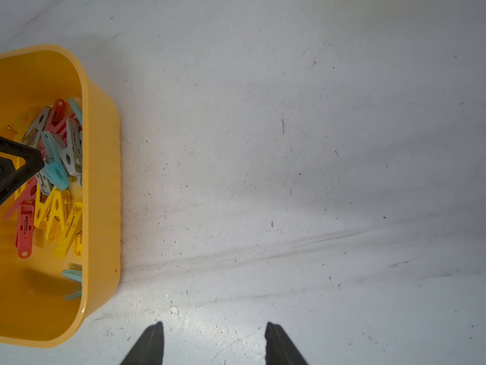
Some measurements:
- sideways offset of the teal clothespin at (54, 169) from fingertips: 17.4 centimetres left
- the teal clothespin at (54, 169) ahead of fingertips along the gripper's axis: 17.3 centimetres
- required vertical end effector shift to the teal clothespin at (54, 169), wrist frame: 1.1 centimetres up
